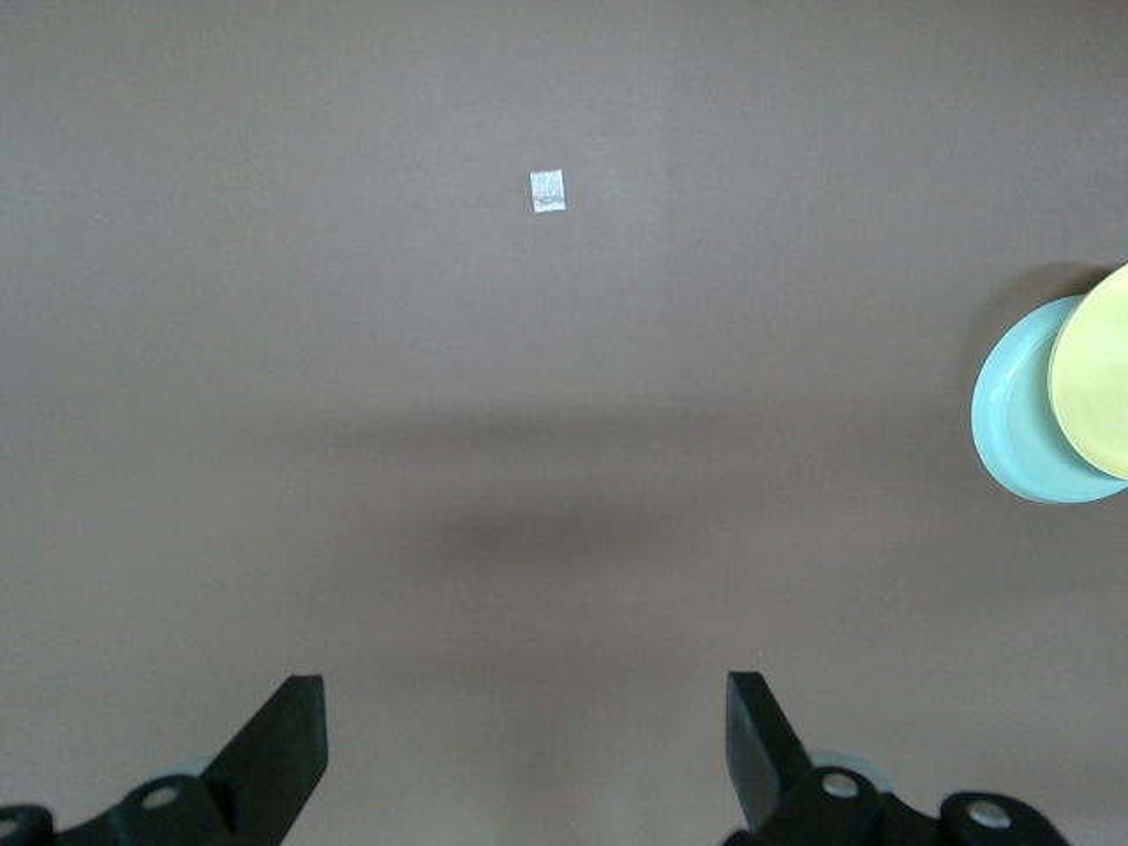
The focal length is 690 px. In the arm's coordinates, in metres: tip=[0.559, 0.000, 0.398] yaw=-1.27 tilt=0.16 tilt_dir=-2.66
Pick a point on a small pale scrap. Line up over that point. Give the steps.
Small pale scrap: at (547, 184)
Spot straight below the gripper: (542, 388)
Offset right in the picture ≈ 0.008 m
Offset up in the picture ≈ 0.158 m
Picture right, in the arm's axes = (cos(yaw), sin(yaw)) = (cos(-1.27), sin(-1.27)) = (0.296, -0.955)
Picture up, in the arm's axes = (-sin(yaw), cos(yaw)) = (0.955, 0.296)
Move = offset right · picture right + offset up · picture up = 0.008 · (0.296, -0.955) + 0.158 · (0.955, 0.296) = (0.153, 0.039) m
Goal = tip + move = (0.559, 0.000) + (0.153, 0.039) = (0.712, 0.039) m
Length of the move = √(0.153² + 0.039²) = 0.158 m
Already lined up (within 0.02 m)? 0.158 ≥ 0.02, so no
